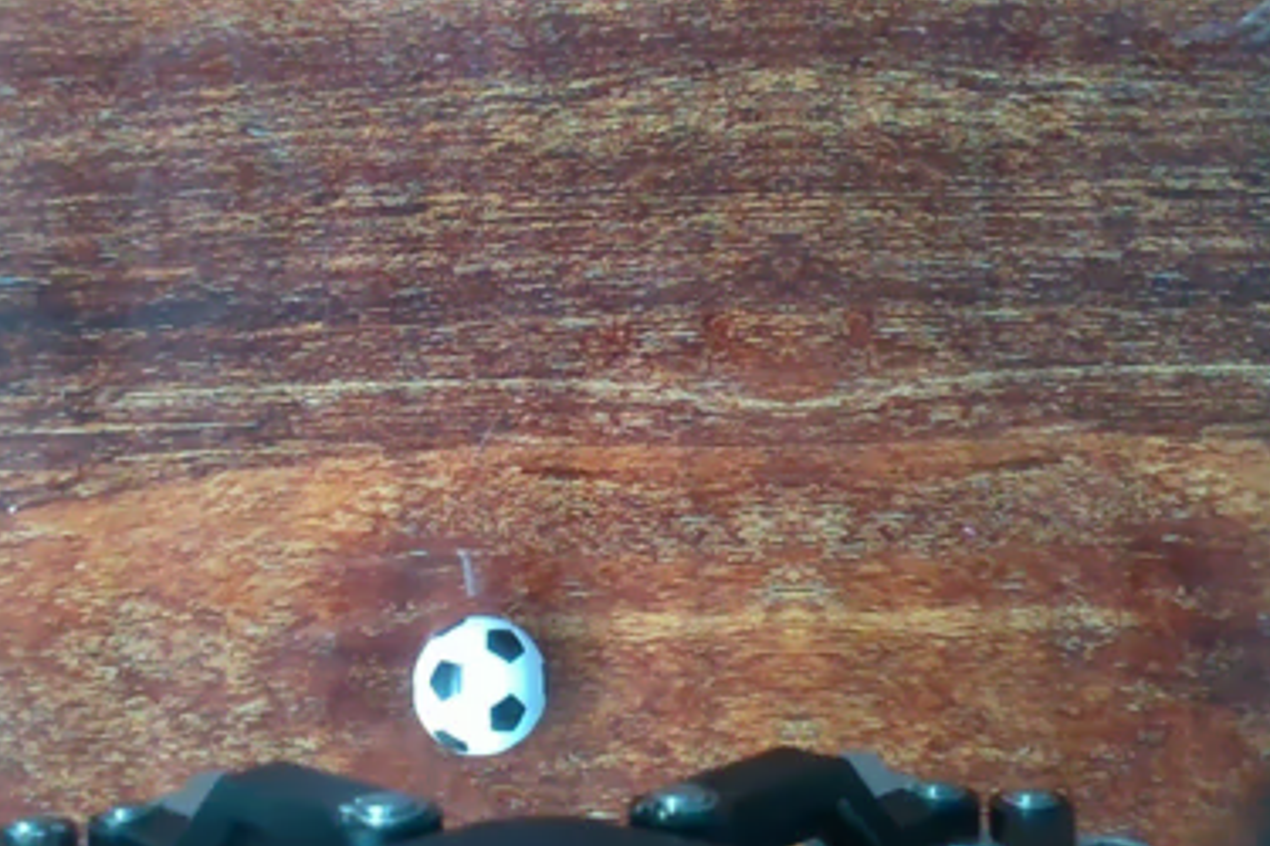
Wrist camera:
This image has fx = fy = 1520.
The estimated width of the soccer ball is 33mm.
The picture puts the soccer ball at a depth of 392mm.
